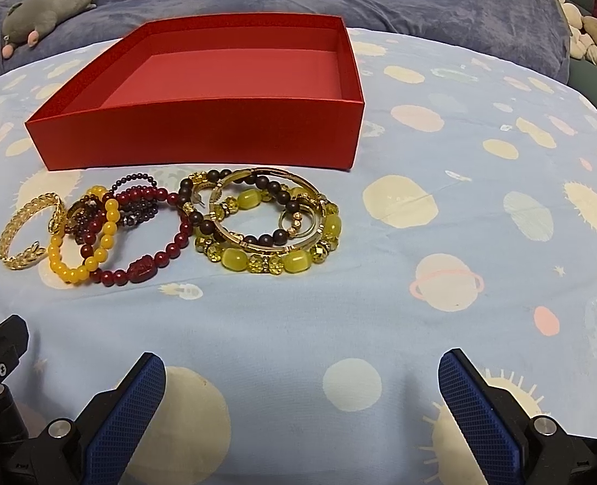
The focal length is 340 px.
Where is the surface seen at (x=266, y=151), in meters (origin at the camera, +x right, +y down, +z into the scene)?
(-0.020, -0.057, 0.208)

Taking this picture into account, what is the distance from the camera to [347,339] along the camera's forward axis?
143mm

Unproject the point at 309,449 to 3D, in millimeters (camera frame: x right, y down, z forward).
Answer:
(4, 79, 113)

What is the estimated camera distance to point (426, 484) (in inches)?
4.01

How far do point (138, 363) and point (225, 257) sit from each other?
75 mm

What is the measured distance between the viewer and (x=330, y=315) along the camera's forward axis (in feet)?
0.49

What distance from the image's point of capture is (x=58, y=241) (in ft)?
0.56

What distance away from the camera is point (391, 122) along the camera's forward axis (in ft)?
0.86

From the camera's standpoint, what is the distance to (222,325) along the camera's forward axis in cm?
14.5

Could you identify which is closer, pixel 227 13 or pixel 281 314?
pixel 281 314

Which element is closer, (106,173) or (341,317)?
(341,317)

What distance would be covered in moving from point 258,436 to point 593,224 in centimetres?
29.2

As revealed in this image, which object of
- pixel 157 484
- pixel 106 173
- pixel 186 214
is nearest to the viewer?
pixel 157 484

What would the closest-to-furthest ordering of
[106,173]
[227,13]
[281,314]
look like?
[281,314]
[106,173]
[227,13]

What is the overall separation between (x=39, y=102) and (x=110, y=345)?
373mm

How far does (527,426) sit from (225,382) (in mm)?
111

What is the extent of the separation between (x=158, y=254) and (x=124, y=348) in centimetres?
5.1

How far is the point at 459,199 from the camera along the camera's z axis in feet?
0.67

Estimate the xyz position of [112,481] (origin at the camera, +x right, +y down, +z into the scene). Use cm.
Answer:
(-4.9, 6.1, 6.2)

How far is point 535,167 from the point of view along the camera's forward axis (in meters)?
0.24

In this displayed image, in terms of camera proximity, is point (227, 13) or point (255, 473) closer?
point (255, 473)

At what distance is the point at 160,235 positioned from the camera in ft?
0.59

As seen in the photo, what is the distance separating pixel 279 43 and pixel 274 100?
0.24 m
